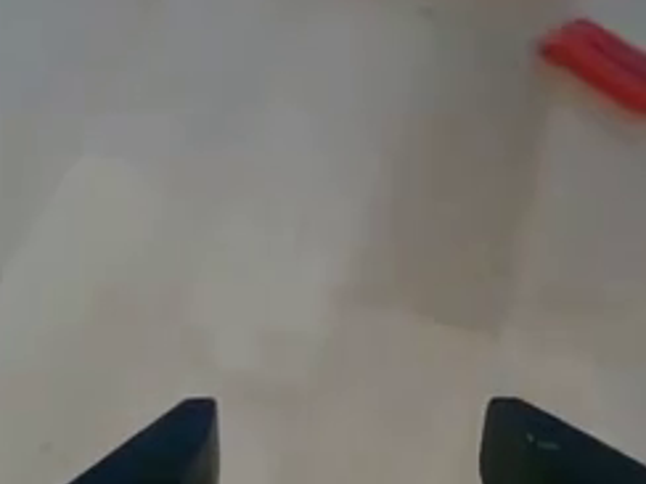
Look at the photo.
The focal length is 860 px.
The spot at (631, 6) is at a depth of 342mm.
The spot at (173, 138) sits 285mm from the camera.
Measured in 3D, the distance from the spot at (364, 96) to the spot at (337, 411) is 120mm.
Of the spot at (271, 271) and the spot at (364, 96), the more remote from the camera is the spot at (364, 96).
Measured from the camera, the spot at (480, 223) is 273mm away.
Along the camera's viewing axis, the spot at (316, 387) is 235mm out.
